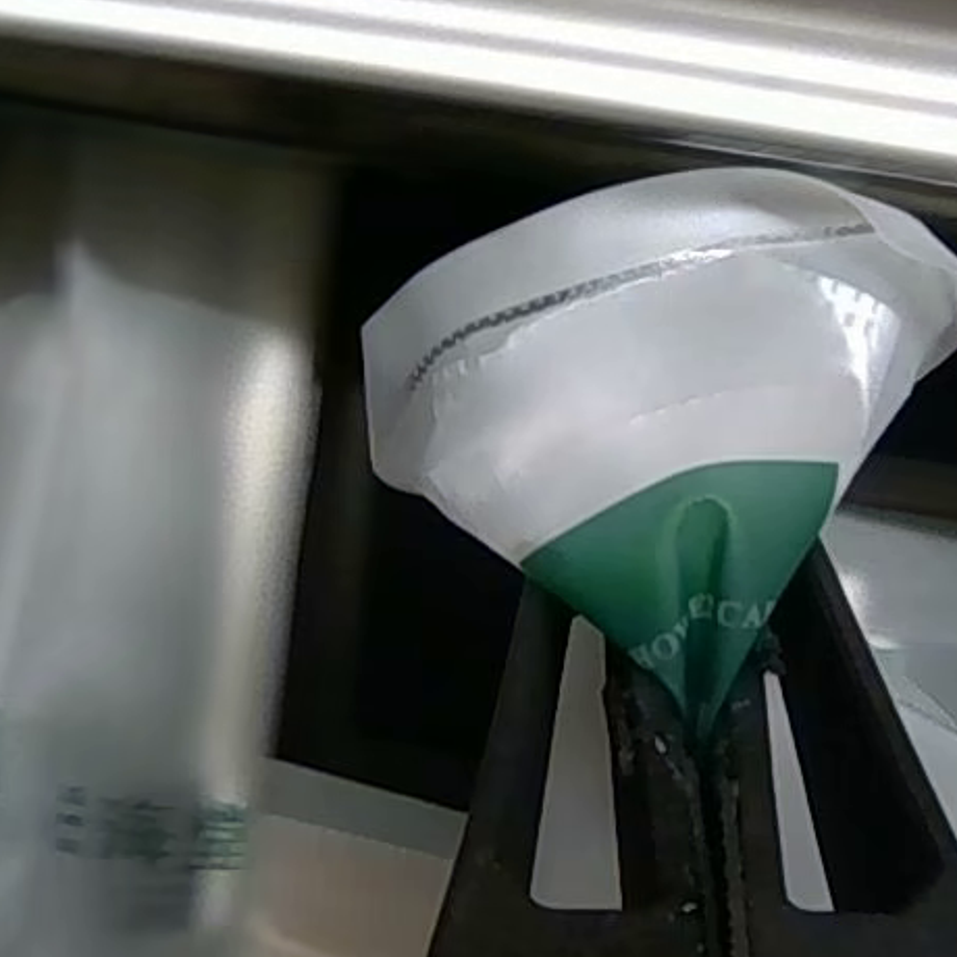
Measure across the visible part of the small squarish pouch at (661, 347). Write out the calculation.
Physical span ≈ 4.2 cm
Edges: (513, 562), (784, 171)
Span in the image = sqrt((784 - 513)^2 + (562 - 171)^2) = 476 px
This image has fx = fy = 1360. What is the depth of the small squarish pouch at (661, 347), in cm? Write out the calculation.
Depth = focal length * physical span / span in the image = 1360 * 4.2 / 476 = 12.0 cm
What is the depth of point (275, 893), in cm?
19.0
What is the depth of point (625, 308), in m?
0.113
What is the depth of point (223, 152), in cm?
17.4
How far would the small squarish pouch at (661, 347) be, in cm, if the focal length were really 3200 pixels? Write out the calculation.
Depth = focal length * physical span / span in the image = 3200 * 4.2 / 476 = 28.2 cm
